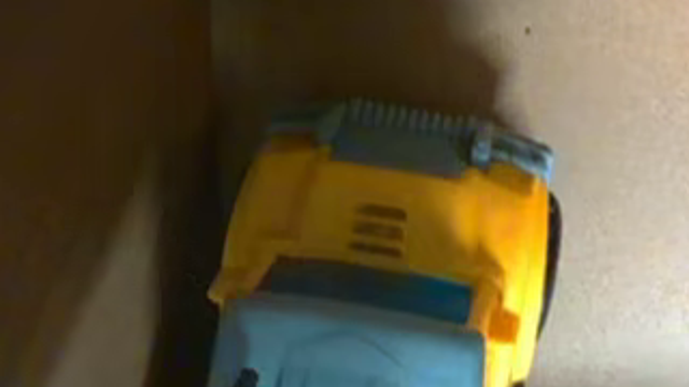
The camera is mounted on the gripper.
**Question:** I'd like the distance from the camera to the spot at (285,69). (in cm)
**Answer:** 15.8 cm.

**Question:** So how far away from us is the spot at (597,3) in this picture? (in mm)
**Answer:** 139 mm.

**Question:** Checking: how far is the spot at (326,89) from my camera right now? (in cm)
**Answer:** 15.7 cm.

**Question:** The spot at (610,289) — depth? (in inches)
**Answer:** 6.2 in.

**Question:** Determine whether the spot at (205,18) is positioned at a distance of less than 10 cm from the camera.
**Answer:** No.

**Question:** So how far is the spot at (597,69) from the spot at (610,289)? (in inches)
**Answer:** 2.0 in.

